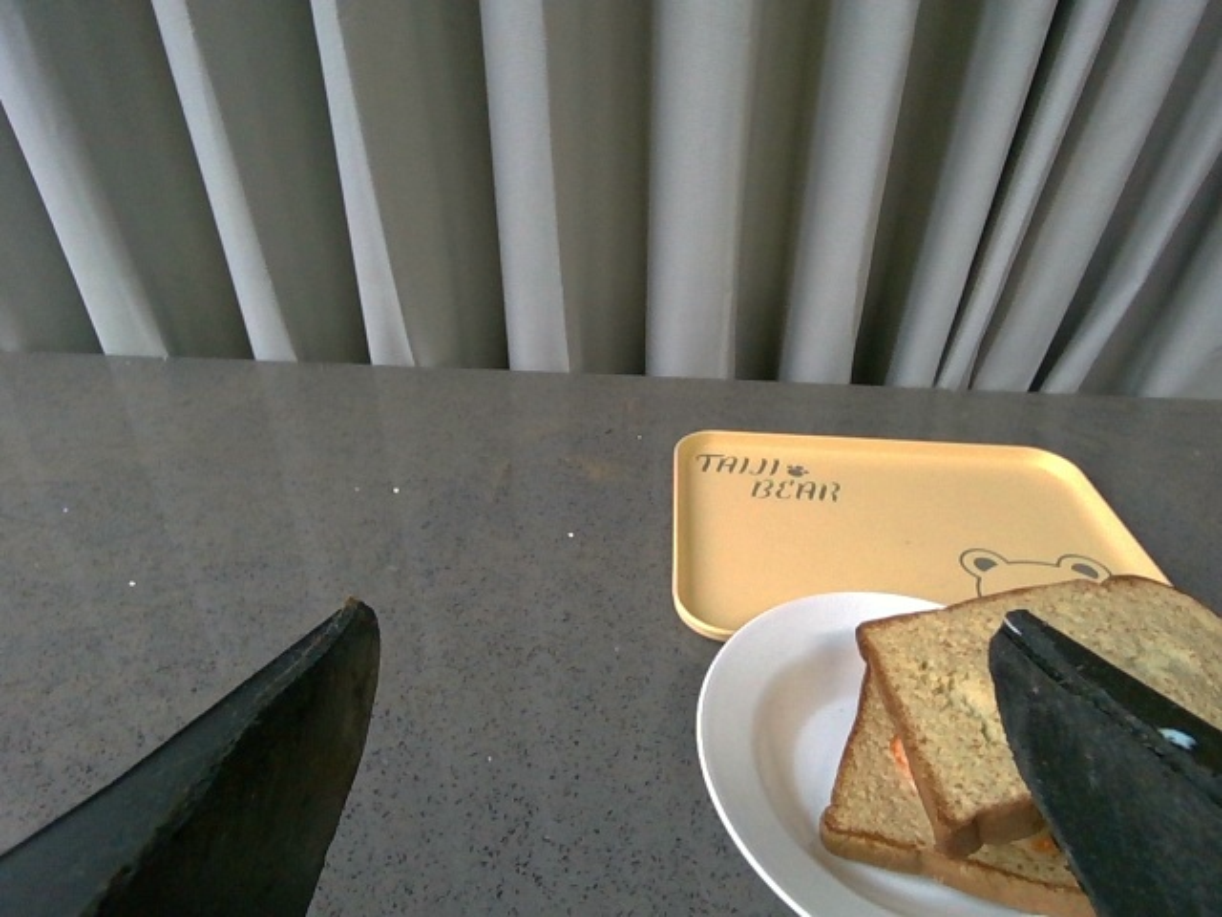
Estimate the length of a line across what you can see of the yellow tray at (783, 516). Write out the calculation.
True span ≈ 30.2 cm
Edges: (674, 535), (1131, 535)
Span in pixels = 1131 - 674 = 457 px
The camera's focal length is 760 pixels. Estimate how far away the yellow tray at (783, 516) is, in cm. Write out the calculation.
Distance = focal length · true span / span in pixels = 760 · 30.2 / 457 = 50.2 cm
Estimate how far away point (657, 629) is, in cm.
43.8
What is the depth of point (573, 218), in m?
0.64
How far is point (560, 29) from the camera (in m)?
0.55
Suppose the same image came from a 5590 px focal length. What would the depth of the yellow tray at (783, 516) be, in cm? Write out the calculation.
Distance = focal length · true span / span in pixels = 5590 · 30.2 / 457 = 369.4 cm
